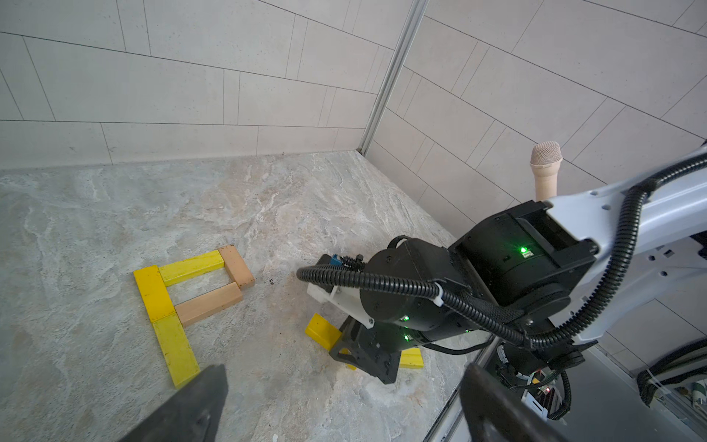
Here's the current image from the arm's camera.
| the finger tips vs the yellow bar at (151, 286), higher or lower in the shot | Lower. |
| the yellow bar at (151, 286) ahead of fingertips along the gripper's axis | 9 inches. |
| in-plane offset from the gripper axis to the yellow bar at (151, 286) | Left 11 inches / down 5 inches. |
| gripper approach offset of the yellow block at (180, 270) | 10 inches. |
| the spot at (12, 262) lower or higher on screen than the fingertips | Higher. |
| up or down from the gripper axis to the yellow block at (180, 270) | Down. |
